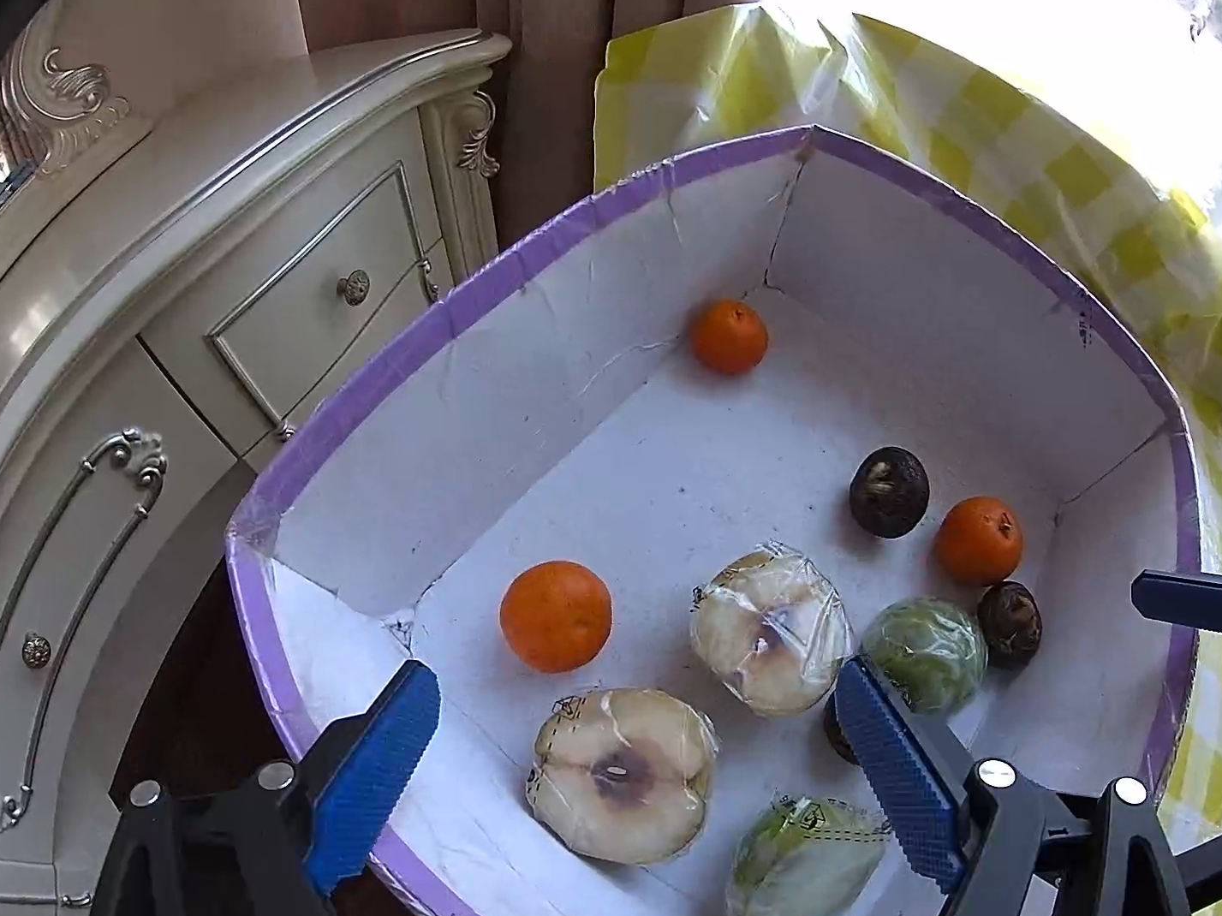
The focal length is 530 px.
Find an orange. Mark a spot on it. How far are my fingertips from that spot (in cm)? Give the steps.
Where the fingertips would meet: at (640, 661), depth: about 13.1 cm
Orange: at (554, 610), depth: about 18.2 cm
Forward = object depth - fingertip depth = 18.2 - 13.1 = 5.1 cm
Right of the fingertips: about -3.0 cm
Down from the fingertips: about -0.4 cm
Total distance = sqrt(forward^2 + right^2 + down^2) = sqrt(5.1^2 + (-3.0)^2 + (-0.4)^2) = 5.9 cm
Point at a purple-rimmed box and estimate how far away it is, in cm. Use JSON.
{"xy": [545, 417], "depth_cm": 21.3}
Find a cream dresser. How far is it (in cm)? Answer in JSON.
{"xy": [288, 235], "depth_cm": 25.2}
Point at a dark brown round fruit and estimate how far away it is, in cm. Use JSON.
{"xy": [887, 494], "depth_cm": 22.2}
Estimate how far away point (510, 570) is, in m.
0.220
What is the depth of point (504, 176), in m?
0.423
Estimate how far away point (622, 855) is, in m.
0.150
